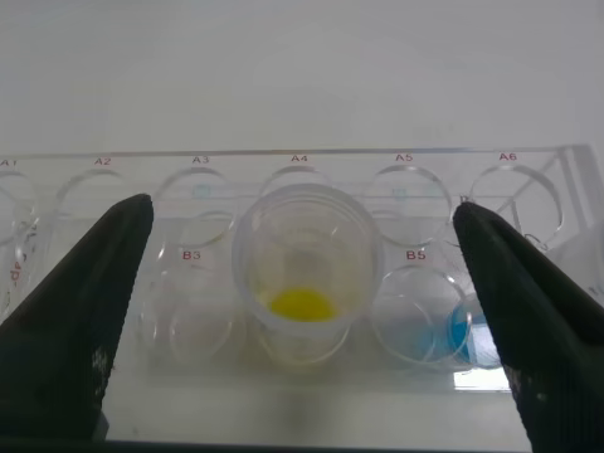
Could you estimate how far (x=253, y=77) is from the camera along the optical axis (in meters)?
0.25

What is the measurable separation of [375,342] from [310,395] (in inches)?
1.49

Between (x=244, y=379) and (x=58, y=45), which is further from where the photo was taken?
(x=58, y=45)

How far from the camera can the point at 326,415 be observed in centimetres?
17.8

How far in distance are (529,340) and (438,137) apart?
0.554ft

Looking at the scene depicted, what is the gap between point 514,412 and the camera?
0.18 m

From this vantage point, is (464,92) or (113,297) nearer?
(113,297)

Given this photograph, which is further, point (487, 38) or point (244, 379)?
point (487, 38)

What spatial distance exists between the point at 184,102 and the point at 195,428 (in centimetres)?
18.1

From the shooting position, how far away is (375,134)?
0.782 ft

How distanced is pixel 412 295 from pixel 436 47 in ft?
0.55

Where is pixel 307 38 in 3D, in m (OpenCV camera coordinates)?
(0.003, -0.122, 0.267)

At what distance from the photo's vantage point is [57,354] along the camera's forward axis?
6.8 cm

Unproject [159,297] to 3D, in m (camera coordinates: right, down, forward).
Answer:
(-0.069, 0.035, 0.193)

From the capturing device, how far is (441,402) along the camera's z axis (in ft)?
0.60

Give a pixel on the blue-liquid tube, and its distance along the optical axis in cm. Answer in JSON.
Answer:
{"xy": [461, 332], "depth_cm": 16.5}

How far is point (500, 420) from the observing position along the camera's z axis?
18.0cm

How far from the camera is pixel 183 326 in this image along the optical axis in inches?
7.43
